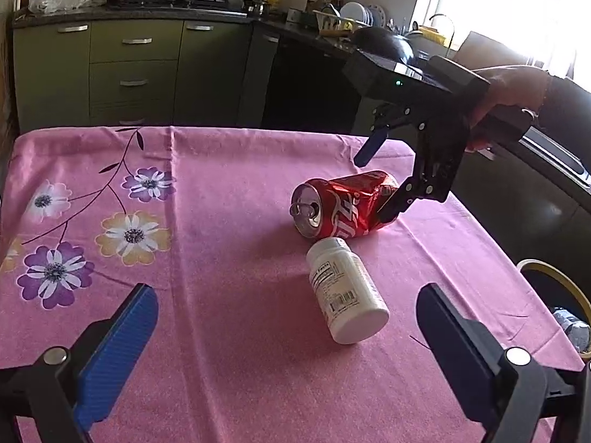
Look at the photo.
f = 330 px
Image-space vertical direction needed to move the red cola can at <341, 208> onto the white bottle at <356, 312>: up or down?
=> down
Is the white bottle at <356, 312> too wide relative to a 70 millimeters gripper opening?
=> no
